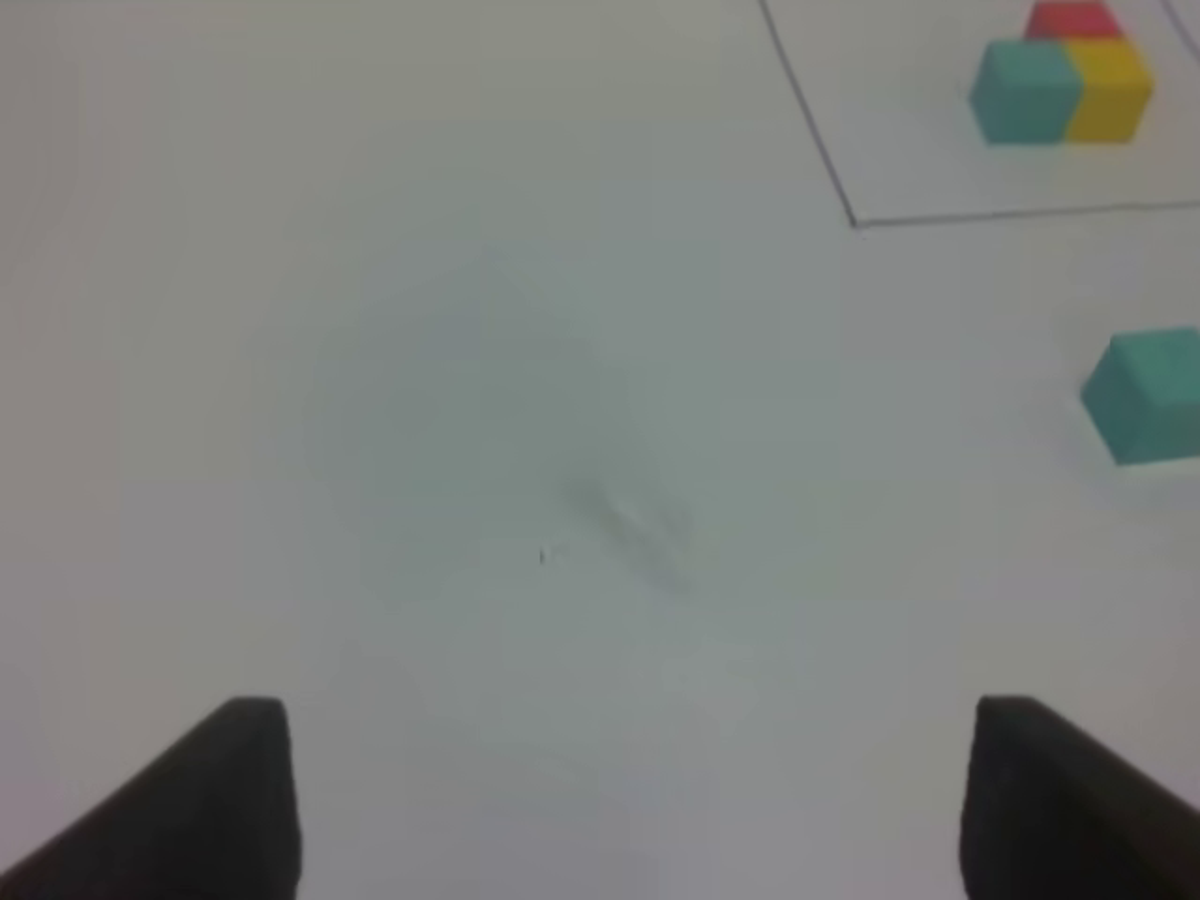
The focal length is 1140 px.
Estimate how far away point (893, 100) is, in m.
0.627
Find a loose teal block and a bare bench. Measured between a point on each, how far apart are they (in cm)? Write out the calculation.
Loose teal block: at (1148, 394), depth ~ 45.4 cm
Bare bench: at (471, 375), depth ~ 49.3 cm
Gap in the image plane ~ 27.2 cm
Depth gap = 49.3 - 45.4 = 3.9 cm
Total distance = sqrt(gap in the image plane**2 + depth gap**2) = sqrt(27.2**2 + 3.9**2) = 27.5 cm
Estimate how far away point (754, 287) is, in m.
0.533
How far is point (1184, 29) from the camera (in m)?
0.678
